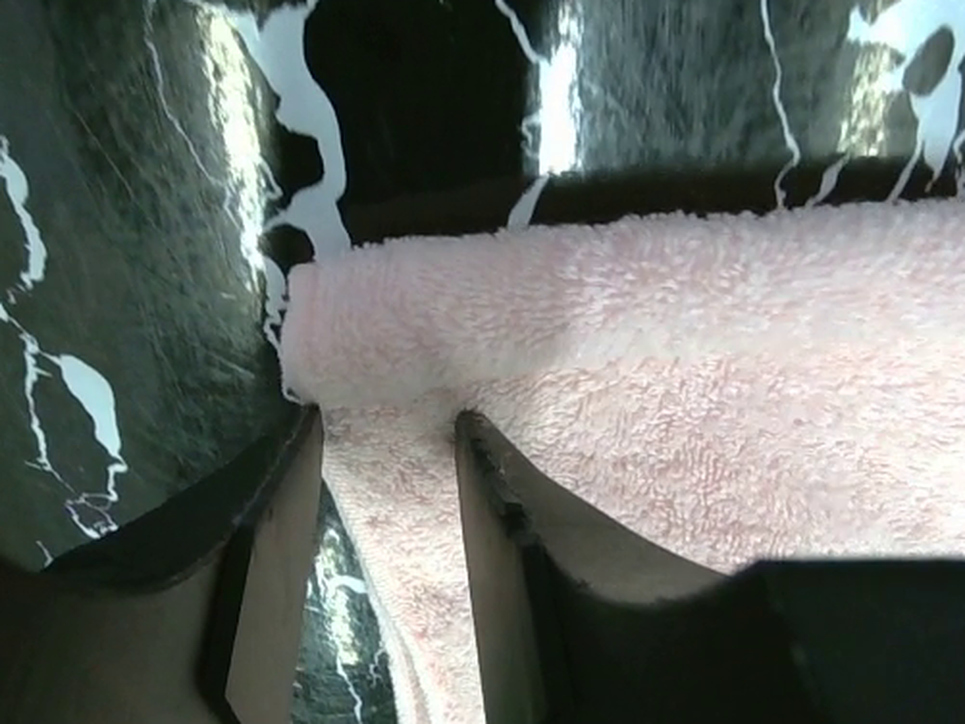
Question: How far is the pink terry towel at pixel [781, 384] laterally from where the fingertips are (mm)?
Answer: 76 mm right

